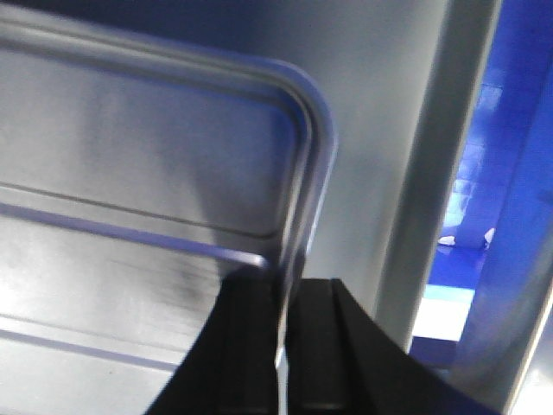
[request] is the camera less than 7cm away from the surface at (54,308)
(yes/no)
[reply] no
[request] is the camera less than 7cm away from the surface at (422,108)
(yes/no)
[reply] no
[request] is the camera less than 10cm away from the surface at (138,328)
(yes/no)
[reply] no
